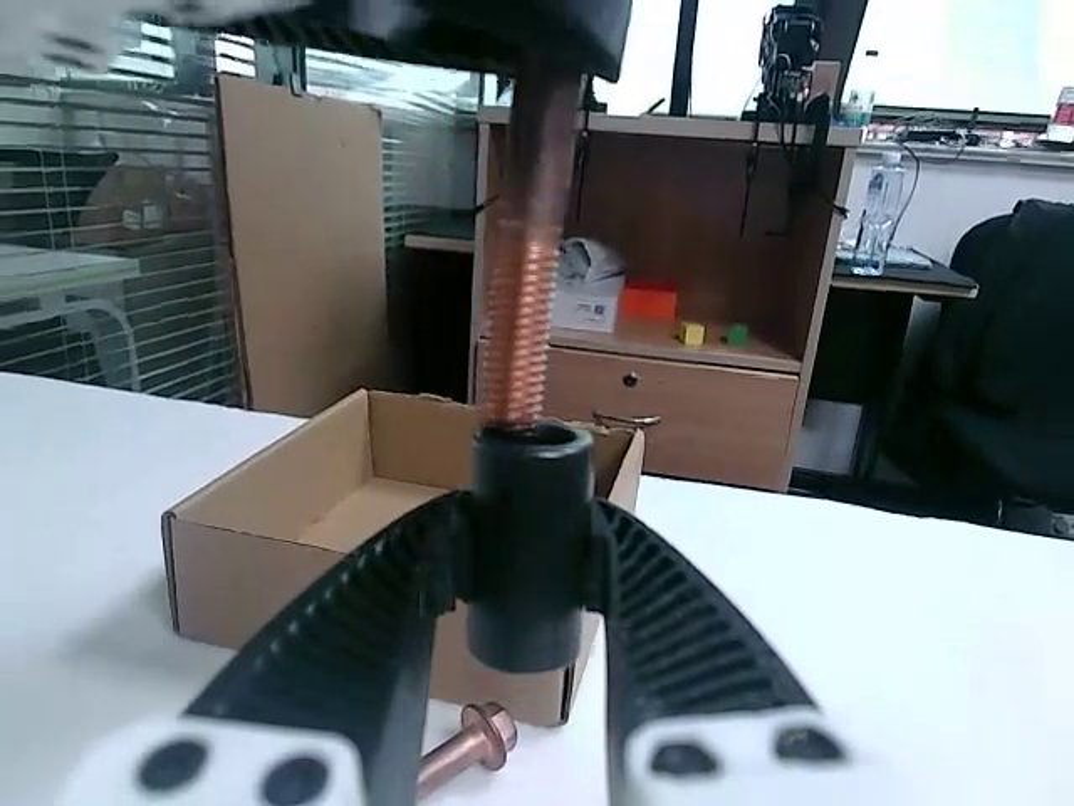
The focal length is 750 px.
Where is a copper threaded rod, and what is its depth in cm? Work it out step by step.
Location: (527, 210)
Edge pixels: (501, 423), (545, 72)
Size in pixels = sqrt((545 - 501)^2 + (423 - 72)^2) = 354 px
True size: about 5.3 cm
Depth = focal length * true size / size in pixels = 750 * 5.3 / 354 = 11.2 cm
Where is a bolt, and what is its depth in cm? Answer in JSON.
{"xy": [487, 737], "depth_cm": 23.4}
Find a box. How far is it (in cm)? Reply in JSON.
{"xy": [247, 558], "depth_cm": 26.7}
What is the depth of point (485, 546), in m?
0.124
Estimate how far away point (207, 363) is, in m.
1.200
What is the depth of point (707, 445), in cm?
127.4
